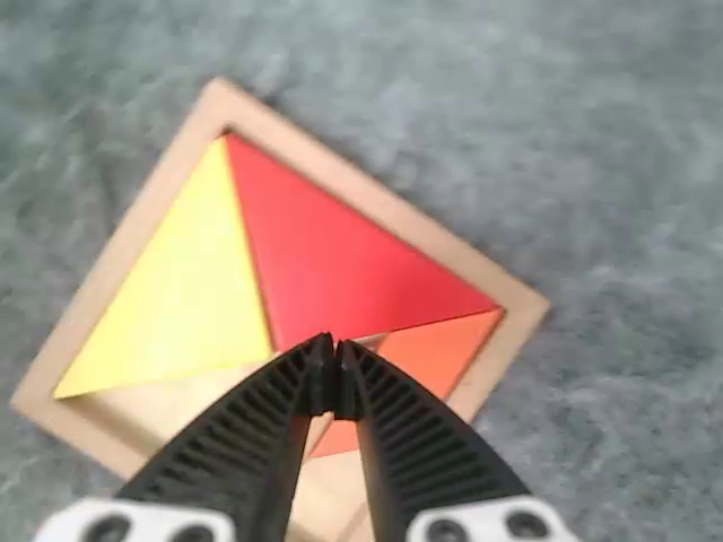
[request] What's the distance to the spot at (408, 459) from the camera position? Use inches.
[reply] 3.5 in.
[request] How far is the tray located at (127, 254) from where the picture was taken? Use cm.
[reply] 15.8 cm.
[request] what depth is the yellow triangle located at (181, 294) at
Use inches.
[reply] 6.2 in.
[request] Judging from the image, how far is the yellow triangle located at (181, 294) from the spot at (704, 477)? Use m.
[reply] 0.181 m.
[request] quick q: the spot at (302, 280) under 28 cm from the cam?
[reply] Yes.
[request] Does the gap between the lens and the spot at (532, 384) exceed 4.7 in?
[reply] Yes.
